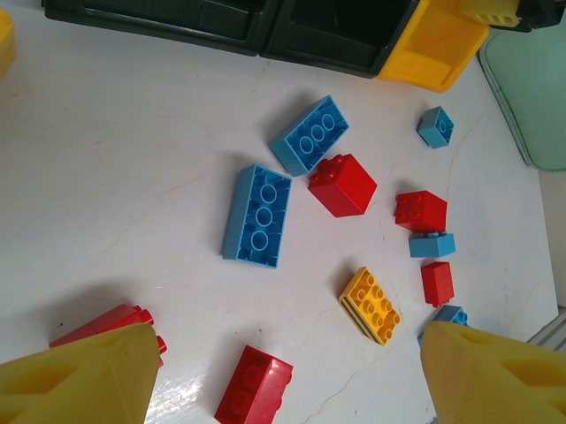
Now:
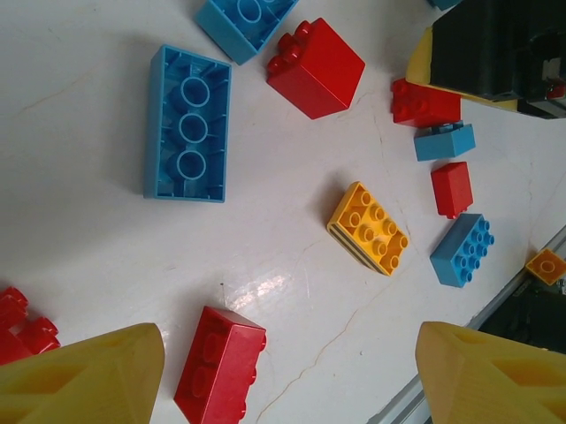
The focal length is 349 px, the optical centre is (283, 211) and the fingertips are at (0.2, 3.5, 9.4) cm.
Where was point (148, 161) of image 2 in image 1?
[228, 235]
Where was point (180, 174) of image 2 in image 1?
[252, 246]
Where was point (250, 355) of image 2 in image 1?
[280, 385]
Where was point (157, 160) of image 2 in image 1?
[241, 234]
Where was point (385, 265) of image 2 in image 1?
[381, 335]
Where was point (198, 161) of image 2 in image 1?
[263, 238]
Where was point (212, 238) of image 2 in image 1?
[260, 294]
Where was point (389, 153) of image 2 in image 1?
[389, 248]
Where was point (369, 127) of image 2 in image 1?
[375, 228]
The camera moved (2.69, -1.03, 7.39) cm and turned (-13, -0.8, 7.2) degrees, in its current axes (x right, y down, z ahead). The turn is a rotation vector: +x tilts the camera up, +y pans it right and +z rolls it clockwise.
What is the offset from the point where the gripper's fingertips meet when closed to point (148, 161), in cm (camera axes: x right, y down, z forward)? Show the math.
Same point in image 1: (228, 235)
Lens distortion: small
Corrected for the turn = (228, 235) rotated by (13, 0.8, -7.2) degrees = (231, 162)
Parallax in x = 231 - 148 = 83 px
Pixels from centre = 231 - 283 = -52 px
Depth = (focal length · move right - pixels from centre · move ahead) / parallax = (349 · 2.69 - (-52) · 7.39) / 83 = (938.81 - (-384.28)) / 83 = 1323.09 / 83 = 15.9 cm
Right of the camera = (x - centre x) · depth / focal length = (148 - 283) · 15.9 / 349 = -6.2 cm
Down from the camera = (y - centre y) · depth / focal length = (161 - 211) · 15.9 / 349 = -2.3 cm
Offset = (right, down, depth) - fingertips = (-6.2, -2.3, 15.9) - (0.2, 3.5, 9.4) = (-6.4, -5.8, 6.5) cm
Would closing now pinch that exact spot? no
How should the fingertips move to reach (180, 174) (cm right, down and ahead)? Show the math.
Same point in image 1: (252, 246)
Lens distortion: small
Corrected for the turn = (252, 246) rotated by (13, 0.8, -7.2) degrees = (257, 170)
Parallax in x = 257 - 180 = 77 px
Pixels from centre = 257 - 283 = -26 px
Depth = (focal length · move right - pixels from centre · move ahead) / parallax = (349 · 2.69 - (-26) · 7.39) / 77 = (938.81 - (-192.14)) / 77 = 1130.95 / 77 = 14.7 cm
Right of the camera = (x - centre x) · depth / focal length = (180 - 283) · 14.7 / 349 = -4.3 cm
Down from the camera = (y - centre y) · depth / focal length = (174 - 211) · 14.7 / 349 = -1.6 cm
Offset = (right, down, depth) - fingertips = (-4.3, -1.6, 14.7) - (0.2, 3.5, 9.4) = (-4.5, -5.1, 5.3) cm
Would closing now pinch that exact spot? no
